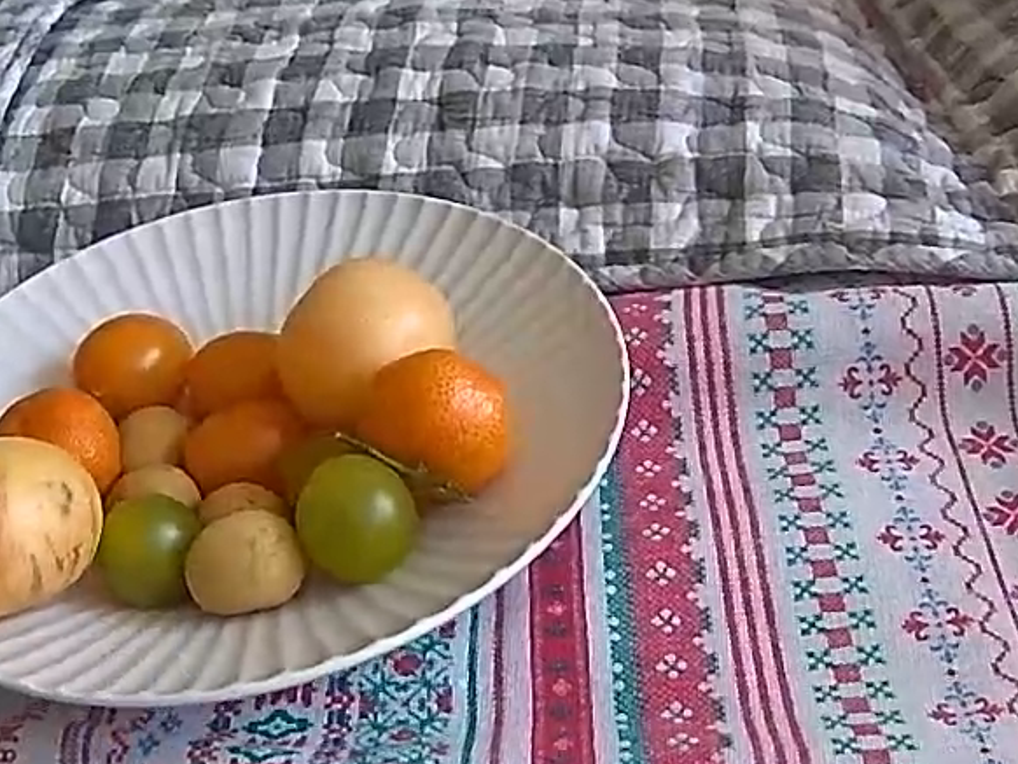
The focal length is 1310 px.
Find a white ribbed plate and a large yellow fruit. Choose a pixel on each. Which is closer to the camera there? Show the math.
White ribbed plate: at (233, 264), depth ≈ 40.5 cm
Large yellow fruit: at (369, 312), depth ≈ 33.4 cm
Compare the depths: 33.4 < 40.5
Closer: large yellow fruit
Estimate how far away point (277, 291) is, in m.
0.402
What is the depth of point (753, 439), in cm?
36.2
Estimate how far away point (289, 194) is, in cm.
41.3
